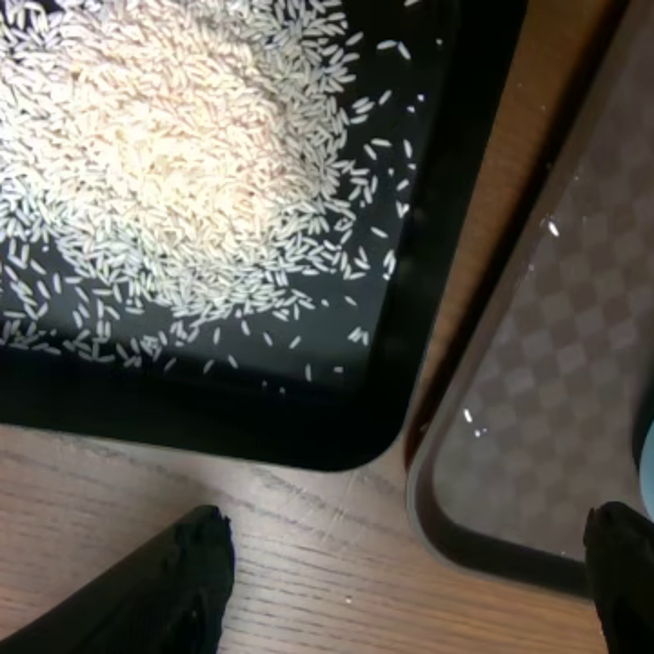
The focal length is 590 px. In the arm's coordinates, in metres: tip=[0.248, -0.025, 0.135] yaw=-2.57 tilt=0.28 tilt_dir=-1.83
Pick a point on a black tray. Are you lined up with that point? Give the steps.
Black tray: pixel (247, 411)
Going straight down, the gripper lands at: (325, 317)
Gap right in the picture ≈ -0.031 m
Gap up in the picture ≈ -0.035 m
Picture right, in the arm's axes = (cos(yaw), sin(yaw)) = (cos(-2.57), sin(-2.57)) = (-0.841, -0.541)
Picture up, in the arm's axes = (-sin(yaw), cos(yaw)) = (0.541, -0.841)
Move = gap right × picture right + gap up × picture up = -0.031 × (-0.841, -0.541) + (-0.035) × (0.541, -0.841) = (0.007, 0.046) m
Target = tip + move = (0.248, -0.025) + (0.007, 0.046) = (0.255, 0.021) m
Distance to move = √(0.007² + 0.046²) = 0.047 m
Lined up (within 0.02 m)? 0.047 ≥ 0.02, so no
